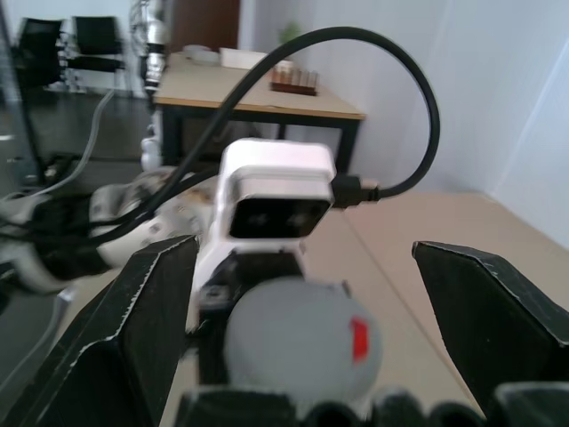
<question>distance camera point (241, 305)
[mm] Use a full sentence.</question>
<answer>The depth of point (241, 305) is 117 mm.</answer>
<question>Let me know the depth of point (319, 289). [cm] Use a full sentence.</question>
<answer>The distance between the lens and point (319, 289) is 12.5 cm.</answer>
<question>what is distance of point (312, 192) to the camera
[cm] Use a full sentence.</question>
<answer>Looking through the camera, point (312, 192) is about 14.4 cm away.</answer>
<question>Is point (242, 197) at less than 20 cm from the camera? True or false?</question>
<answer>true</answer>
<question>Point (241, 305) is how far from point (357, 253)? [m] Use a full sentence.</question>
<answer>Measured point to point, point (357, 253) and point (241, 305) are 0.446 m apart.</answer>
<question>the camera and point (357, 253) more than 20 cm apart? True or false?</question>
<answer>true</answer>
